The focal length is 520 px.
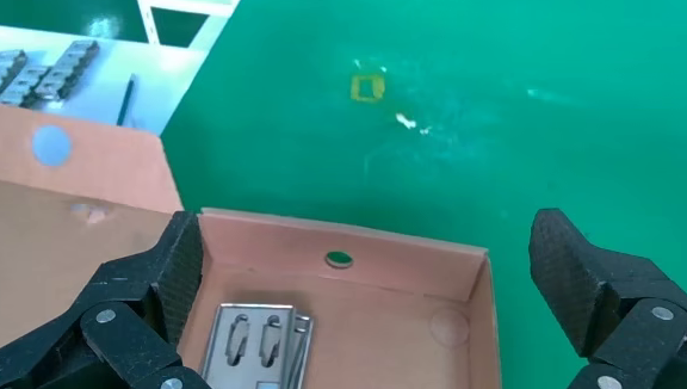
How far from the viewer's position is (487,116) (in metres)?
0.461

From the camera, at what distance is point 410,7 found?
57.6cm

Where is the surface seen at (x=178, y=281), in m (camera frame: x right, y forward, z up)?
(-0.041, 0.128, -0.022)

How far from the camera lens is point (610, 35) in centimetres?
55.9

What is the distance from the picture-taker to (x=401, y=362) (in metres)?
0.308

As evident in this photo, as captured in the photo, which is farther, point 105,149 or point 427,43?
point 427,43

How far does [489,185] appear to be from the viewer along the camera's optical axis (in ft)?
1.337

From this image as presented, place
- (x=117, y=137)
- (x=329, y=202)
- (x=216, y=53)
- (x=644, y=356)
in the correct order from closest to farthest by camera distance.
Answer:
(x=644, y=356) < (x=117, y=137) < (x=329, y=202) < (x=216, y=53)

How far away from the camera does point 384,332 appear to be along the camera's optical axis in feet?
1.047

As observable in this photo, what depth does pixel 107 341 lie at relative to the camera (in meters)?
0.096

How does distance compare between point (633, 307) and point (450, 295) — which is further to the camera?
point (450, 295)

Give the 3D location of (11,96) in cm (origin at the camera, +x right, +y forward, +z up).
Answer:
(-37.8, 57.5, 11.2)

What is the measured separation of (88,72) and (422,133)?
431 millimetres

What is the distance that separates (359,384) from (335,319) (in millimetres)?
43

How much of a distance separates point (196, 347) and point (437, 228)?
183mm

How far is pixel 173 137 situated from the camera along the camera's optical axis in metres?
0.423

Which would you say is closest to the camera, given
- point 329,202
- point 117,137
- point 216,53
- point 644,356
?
point 644,356

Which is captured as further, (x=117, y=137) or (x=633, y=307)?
(x=117, y=137)

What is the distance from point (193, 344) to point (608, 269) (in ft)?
0.813

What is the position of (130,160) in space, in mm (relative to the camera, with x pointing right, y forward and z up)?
(-127, 304, 20)

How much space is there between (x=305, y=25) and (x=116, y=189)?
1.008 ft

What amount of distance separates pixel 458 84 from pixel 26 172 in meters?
0.361

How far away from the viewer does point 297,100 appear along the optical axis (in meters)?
0.462
